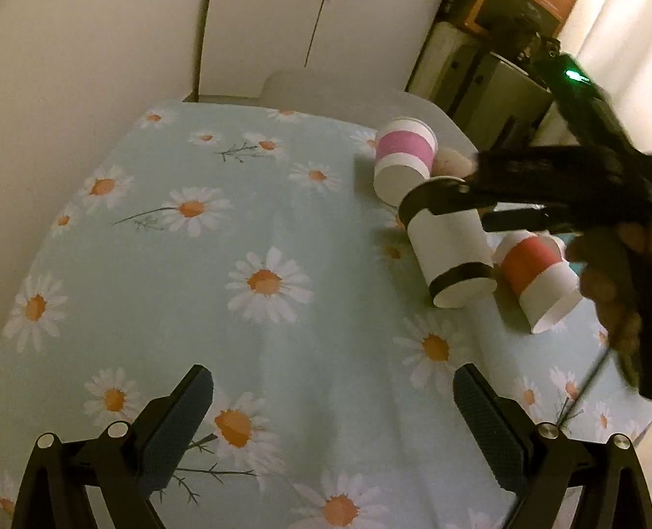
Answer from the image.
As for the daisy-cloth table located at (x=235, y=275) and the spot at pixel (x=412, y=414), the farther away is the daisy-cloth table located at (x=235, y=275).
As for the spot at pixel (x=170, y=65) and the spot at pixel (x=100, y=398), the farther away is the spot at pixel (x=170, y=65).
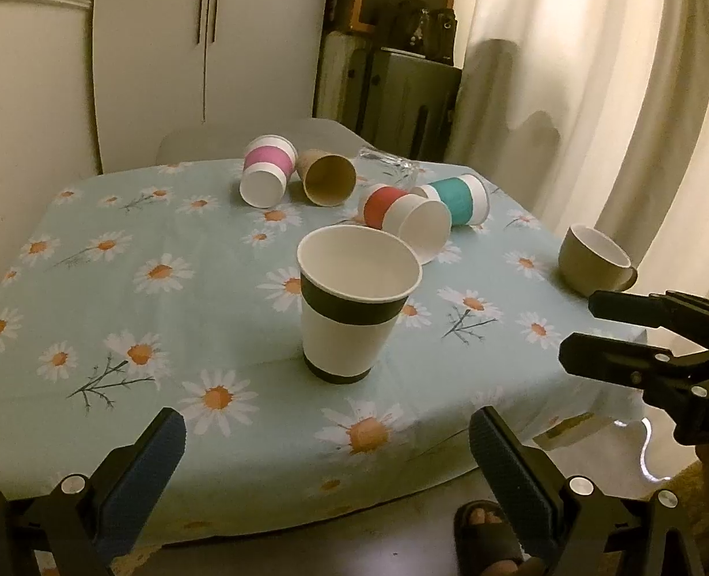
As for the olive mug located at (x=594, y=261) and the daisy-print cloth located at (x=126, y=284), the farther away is the olive mug.
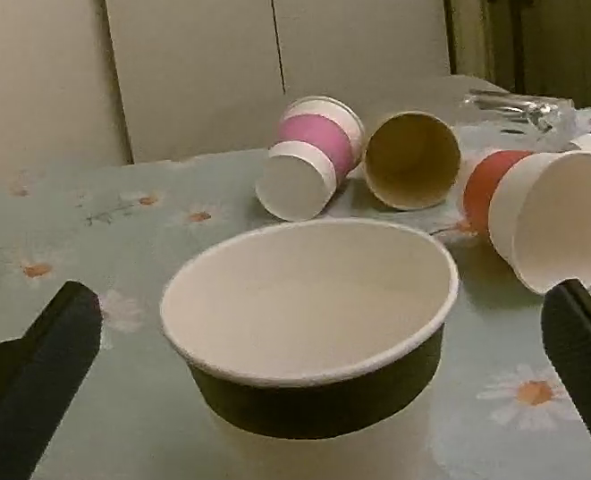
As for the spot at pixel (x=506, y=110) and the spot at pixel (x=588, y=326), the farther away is the spot at pixel (x=506, y=110).
